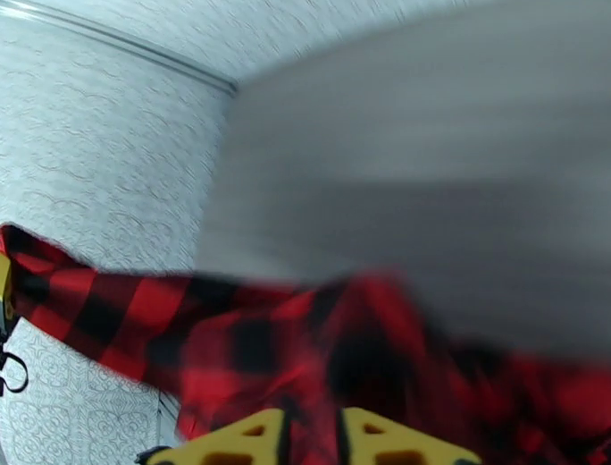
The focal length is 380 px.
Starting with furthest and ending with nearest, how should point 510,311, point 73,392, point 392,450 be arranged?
1. point 73,392
2. point 510,311
3. point 392,450

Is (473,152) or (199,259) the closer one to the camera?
(473,152)

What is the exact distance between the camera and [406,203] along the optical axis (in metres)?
0.400

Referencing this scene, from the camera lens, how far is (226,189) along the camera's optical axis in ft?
2.336

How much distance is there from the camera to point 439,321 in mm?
343

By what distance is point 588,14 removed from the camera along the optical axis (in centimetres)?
25.0

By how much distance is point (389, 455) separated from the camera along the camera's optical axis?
66mm

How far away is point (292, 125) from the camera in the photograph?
59.2 cm

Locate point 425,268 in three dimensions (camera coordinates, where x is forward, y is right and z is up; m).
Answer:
(0.367, 0.121, -0.036)

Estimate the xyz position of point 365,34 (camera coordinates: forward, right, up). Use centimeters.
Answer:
(50.8, 8.9, 30.1)

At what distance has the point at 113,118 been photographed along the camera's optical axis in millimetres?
692

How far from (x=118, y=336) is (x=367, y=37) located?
507 mm

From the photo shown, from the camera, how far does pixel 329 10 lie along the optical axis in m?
0.514

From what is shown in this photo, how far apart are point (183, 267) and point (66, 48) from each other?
57.7 cm

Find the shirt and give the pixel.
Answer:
(260, 348)

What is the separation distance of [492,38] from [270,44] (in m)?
0.436

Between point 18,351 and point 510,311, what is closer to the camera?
point 510,311

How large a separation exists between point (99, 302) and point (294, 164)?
0.384 meters
